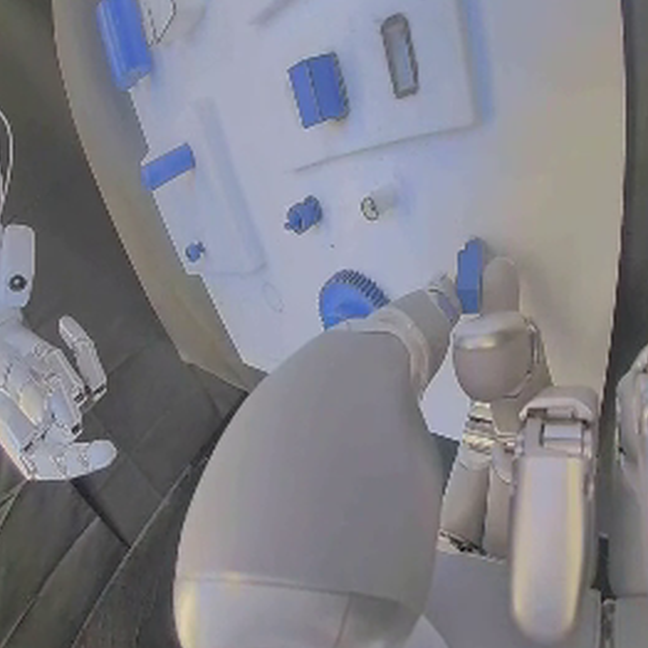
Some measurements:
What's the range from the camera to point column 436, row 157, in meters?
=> I'd say 0.128m.
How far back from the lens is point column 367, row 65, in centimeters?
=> Roughly 12.2cm.
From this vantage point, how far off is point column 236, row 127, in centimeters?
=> It's roughly 20.9cm from the lens.
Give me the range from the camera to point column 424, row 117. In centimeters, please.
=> It's roughly 11.6cm from the lens.
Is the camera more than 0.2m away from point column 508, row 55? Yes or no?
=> No
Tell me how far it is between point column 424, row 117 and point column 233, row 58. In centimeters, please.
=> About 12.8cm.
